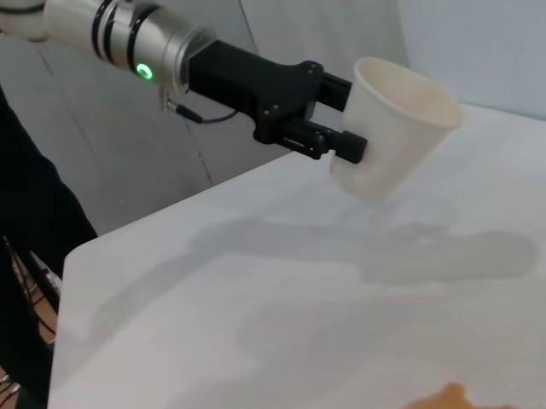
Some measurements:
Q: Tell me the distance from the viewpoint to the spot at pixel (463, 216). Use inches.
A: About 20.0 inches.
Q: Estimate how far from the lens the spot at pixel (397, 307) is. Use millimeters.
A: About 421 millimeters.
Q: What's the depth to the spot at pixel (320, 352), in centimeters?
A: About 40.2 centimeters.
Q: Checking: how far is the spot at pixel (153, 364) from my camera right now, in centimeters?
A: About 45.2 centimeters.
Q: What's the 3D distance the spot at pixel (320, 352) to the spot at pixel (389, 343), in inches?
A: About 2.1 inches.
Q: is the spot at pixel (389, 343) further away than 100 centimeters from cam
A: No.
